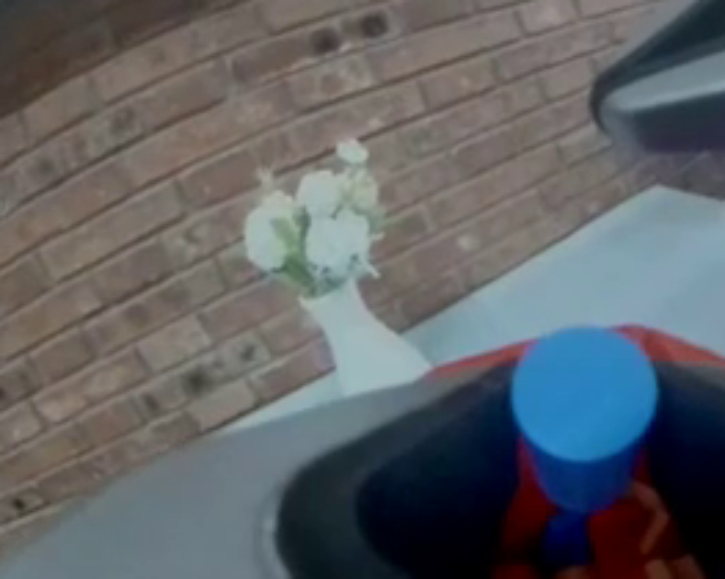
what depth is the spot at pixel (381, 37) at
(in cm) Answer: 53.8 cm
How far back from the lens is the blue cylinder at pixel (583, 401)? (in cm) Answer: 8.7 cm
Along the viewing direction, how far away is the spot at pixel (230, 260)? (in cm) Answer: 64.4 cm
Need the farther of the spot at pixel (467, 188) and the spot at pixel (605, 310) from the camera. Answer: the spot at pixel (467, 188)
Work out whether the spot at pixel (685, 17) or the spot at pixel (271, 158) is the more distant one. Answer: the spot at pixel (271, 158)
